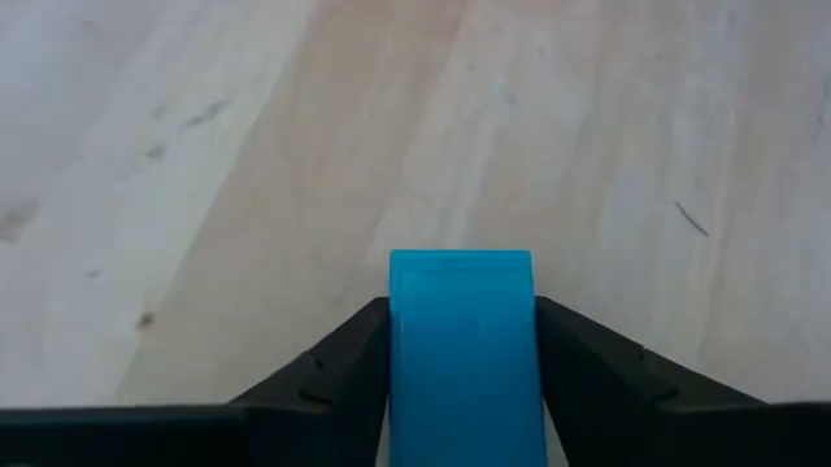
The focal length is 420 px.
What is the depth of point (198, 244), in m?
0.119
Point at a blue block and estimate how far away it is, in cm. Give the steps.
Location: (465, 400)
Edge pixels: (391, 358), (536, 358)
Apparent size = 536 - 391 = 145 px
Real size ≈ 3.3 cm
Distance = focal length × real size / apparent size = 420 × 3.3 / 145 = 9.6 cm
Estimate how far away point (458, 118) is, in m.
0.129
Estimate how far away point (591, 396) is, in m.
0.075
